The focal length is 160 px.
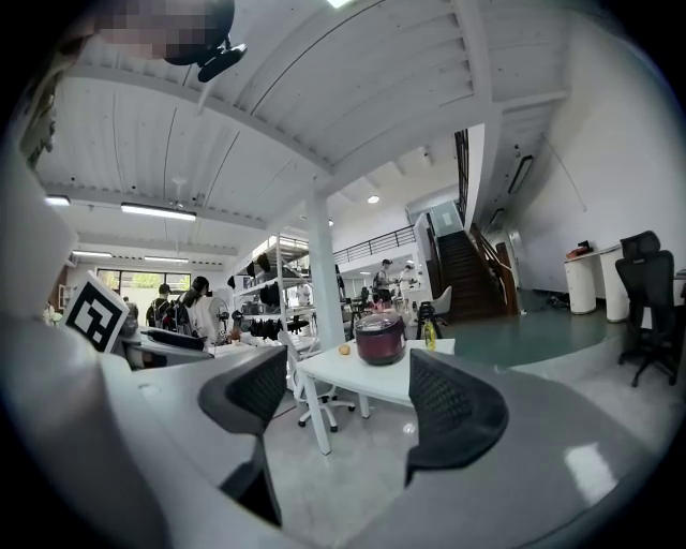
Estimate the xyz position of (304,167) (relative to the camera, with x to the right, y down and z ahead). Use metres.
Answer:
(-0.596, -1.399, 1.938)

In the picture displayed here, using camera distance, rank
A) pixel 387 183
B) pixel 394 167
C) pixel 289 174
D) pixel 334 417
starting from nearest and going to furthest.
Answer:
1. pixel 334 417
2. pixel 289 174
3. pixel 394 167
4. pixel 387 183

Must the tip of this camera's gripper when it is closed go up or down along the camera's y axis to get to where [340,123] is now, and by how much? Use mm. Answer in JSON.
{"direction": "up", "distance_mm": 1605}

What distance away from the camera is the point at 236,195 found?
2119 mm

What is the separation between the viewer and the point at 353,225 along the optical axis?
819.6 centimetres

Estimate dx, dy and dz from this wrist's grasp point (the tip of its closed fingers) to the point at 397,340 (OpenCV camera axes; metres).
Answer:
(0.239, 0.283, 0.612)

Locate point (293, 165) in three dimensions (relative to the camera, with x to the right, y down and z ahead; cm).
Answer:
(-73.4, -138.7, 184.9)

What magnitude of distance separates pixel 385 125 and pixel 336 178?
34.25 inches

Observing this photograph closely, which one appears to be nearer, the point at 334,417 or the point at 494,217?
the point at 334,417

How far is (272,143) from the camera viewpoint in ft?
4.172

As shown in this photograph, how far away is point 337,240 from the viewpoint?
867.1 centimetres

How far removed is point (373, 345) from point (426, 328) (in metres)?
0.337

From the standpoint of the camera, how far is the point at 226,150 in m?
1.323

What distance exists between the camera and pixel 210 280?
179.17 inches

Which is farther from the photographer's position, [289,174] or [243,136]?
[289,174]

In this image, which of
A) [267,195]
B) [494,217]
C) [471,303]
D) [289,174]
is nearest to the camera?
[289,174]

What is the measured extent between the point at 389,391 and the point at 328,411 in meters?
1.120

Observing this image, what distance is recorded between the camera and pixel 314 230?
2.065m

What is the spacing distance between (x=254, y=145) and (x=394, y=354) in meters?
2.321

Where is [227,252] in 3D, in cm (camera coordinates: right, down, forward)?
(-340.7, -50.5, 390.4)

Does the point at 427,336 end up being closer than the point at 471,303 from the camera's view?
Yes

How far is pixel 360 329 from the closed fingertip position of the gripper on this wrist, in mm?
684

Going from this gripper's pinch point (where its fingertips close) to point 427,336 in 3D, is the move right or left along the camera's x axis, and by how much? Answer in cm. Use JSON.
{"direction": "right", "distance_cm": 44.2}

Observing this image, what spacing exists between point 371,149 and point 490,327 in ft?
9.864

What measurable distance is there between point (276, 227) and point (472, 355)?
11.917ft

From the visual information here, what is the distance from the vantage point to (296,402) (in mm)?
1498

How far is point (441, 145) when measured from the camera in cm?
475.2
